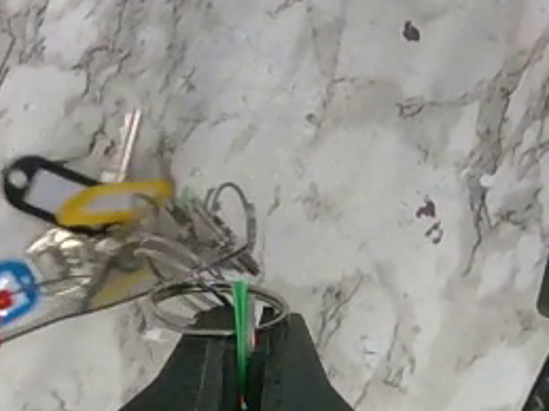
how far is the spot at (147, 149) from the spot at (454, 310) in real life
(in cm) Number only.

15.8

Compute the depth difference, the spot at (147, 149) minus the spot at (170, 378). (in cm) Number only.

22.7

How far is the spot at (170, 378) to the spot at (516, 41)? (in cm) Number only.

32.0

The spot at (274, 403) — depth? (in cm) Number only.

9.9

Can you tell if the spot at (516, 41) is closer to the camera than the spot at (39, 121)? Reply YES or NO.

NO.

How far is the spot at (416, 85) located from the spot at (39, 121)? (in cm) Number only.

16.3

